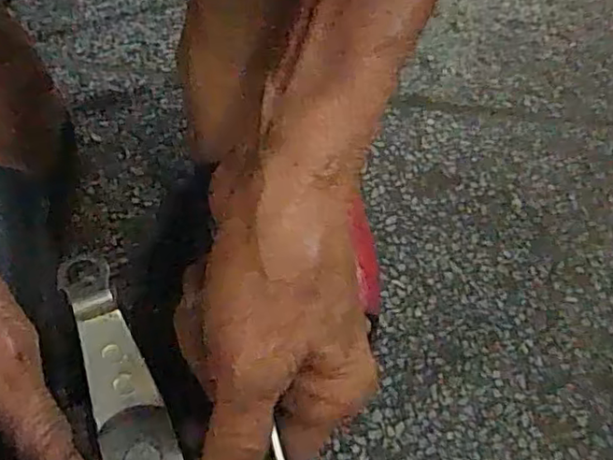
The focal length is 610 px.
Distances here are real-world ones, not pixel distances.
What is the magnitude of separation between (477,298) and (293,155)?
0.639 ft

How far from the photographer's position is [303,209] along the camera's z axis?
18.2 cm

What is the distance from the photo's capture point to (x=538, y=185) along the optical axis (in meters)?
0.393

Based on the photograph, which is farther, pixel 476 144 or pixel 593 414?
pixel 476 144

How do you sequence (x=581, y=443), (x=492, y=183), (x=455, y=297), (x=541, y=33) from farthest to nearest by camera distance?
(x=541, y=33) > (x=492, y=183) > (x=455, y=297) > (x=581, y=443)

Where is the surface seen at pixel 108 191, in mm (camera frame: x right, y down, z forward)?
(-122, -23, 378)

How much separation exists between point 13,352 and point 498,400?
0.225 m

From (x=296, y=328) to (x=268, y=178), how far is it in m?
0.046

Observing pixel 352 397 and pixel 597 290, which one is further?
pixel 597 290

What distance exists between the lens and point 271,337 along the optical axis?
181 mm

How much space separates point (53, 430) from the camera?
20.2 centimetres

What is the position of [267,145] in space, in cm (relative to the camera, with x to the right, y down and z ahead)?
(-1.2, -2.5, 18.7)

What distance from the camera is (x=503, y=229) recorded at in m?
0.370

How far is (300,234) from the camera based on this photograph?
7.11 inches

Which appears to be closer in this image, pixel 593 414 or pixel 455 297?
pixel 593 414

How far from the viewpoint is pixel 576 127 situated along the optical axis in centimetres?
42.9

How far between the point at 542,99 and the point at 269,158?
32.6 cm

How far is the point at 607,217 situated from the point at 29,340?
335 millimetres

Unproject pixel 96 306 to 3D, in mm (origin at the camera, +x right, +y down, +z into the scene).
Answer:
(-81, 30, 234)

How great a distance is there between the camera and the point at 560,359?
317mm

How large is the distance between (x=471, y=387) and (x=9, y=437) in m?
0.213

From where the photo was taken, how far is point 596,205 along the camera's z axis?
0.385m

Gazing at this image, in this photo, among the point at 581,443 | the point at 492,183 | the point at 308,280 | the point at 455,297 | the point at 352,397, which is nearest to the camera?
the point at 308,280
